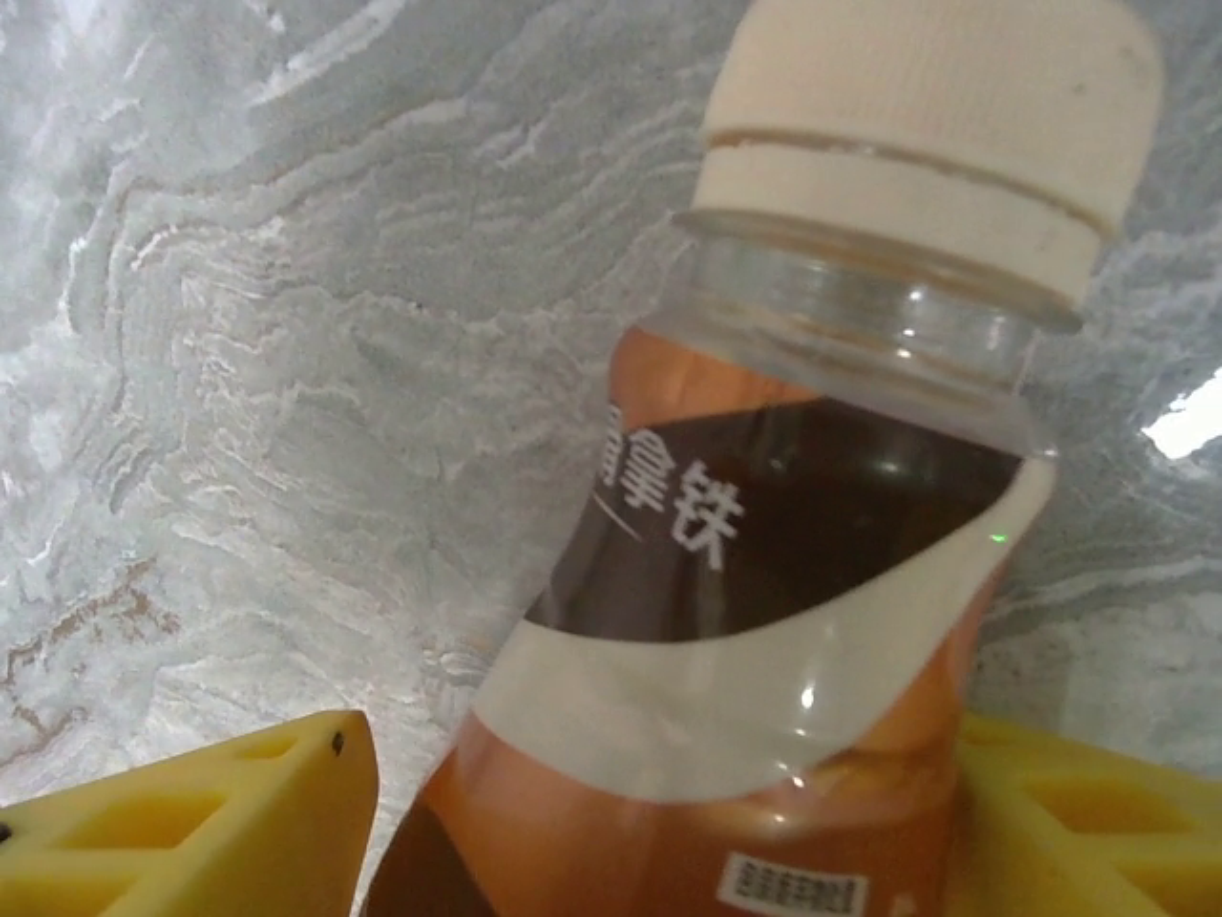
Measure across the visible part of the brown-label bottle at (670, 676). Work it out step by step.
Real size ≈ 4.1 cm
Opposite edges: (517, 627), (954, 768)
Apparent size = √((954 - 517)² + (768 - 627)²) = 459 px
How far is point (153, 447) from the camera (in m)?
0.12
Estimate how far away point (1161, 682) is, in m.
0.08
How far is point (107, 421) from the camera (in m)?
0.12
